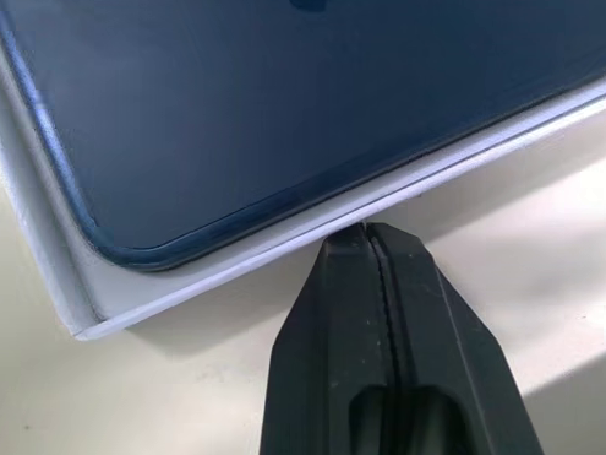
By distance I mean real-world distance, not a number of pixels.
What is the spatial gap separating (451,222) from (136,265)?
2.70 inches

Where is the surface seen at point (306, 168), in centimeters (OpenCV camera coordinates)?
(0.1, -1.1, 8.8)

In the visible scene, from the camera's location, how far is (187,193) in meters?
0.091

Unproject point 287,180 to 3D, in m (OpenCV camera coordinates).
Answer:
(-0.003, -0.009, 0.088)

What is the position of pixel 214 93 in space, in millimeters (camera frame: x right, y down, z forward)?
(-17, -26, 94)

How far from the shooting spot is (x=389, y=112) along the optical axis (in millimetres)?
90

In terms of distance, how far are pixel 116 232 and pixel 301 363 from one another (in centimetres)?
4.8

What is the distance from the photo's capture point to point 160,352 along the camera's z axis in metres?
0.108

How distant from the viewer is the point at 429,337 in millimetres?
63

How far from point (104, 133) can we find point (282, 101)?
0.035 meters

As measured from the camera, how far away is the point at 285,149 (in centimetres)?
9.0

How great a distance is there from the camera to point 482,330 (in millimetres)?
67

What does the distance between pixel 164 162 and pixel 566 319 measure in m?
0.094

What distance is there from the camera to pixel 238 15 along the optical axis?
3.75 inches

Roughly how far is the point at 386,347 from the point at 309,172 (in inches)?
1.45

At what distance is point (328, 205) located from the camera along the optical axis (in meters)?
0.089

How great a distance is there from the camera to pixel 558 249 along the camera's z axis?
110 millimetres
